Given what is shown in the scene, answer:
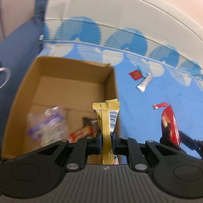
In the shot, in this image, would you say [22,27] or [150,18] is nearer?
[22,27]

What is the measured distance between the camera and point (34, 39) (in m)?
0.435

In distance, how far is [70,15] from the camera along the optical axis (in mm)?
466

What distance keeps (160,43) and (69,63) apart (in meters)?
0.588

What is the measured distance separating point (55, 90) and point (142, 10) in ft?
1.962

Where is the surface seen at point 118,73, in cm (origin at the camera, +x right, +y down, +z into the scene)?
(8.5, -14.0, 56.4)

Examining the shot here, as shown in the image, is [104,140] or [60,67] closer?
[104,140]

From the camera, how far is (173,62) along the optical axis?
2.321 feet

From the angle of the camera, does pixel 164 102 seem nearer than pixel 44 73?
No

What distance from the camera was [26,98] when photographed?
0.308 meters

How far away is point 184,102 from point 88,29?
0.686 metres

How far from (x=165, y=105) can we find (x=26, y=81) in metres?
0.596

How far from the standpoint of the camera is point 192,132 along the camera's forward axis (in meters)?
0.463

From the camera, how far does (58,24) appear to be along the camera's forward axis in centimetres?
48.8

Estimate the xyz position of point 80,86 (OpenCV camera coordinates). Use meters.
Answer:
(-0.080, -0.059, 0.443)

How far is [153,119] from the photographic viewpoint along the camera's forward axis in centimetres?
46.1

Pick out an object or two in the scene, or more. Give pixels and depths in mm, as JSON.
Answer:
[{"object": "cardboard box", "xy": [32, 87], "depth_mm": 351}, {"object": "yellow snack bar", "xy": [107, 125], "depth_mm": 141}]

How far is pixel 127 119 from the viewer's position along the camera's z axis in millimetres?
436
